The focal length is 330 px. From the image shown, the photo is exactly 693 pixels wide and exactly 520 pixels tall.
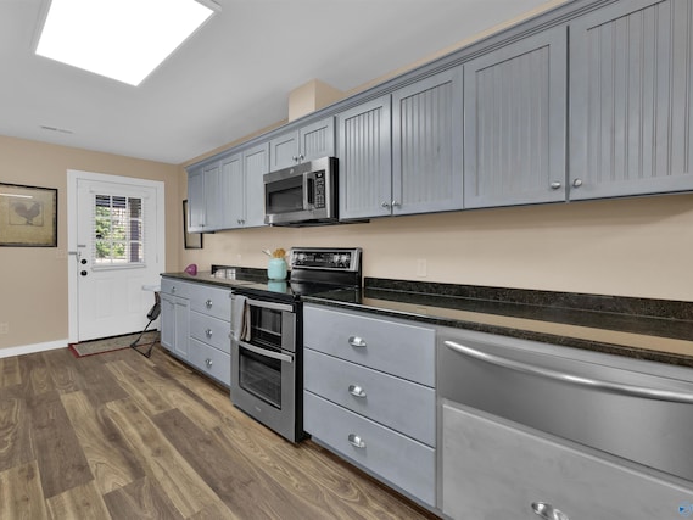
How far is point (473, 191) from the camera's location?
161 centimetres

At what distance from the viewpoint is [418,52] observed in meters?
2.16

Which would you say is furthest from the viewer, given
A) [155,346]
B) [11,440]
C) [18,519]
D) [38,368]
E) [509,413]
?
[155,346]

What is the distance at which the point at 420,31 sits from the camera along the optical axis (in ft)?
6.38

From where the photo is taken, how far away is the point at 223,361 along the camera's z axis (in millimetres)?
2678

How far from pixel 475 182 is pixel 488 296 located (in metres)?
0.65

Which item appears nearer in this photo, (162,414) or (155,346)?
(162,414)

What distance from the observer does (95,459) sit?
186cm

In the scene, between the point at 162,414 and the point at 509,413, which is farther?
the point at 162,414

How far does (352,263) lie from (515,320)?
1.34 metres

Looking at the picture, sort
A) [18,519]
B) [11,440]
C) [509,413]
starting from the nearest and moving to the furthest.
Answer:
[509,413] → [18,519] → [11,440]

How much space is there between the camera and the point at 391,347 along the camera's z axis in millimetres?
1530

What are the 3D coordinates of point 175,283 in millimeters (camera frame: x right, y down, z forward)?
(-1765, 239, 3361)

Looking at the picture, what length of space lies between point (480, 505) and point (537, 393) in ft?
1.75

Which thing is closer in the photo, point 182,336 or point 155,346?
point 182,336

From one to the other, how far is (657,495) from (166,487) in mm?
1994

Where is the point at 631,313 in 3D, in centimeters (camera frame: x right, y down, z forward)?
(123, 23, 146)

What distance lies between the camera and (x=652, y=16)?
3.92 ft

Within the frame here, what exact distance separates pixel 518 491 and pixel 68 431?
2.64 m

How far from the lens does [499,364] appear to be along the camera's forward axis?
3.92 feet

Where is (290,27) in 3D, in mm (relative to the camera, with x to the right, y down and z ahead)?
(-326, -1344, 1896)

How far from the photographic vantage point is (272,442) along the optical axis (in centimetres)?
206

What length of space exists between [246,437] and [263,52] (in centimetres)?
249
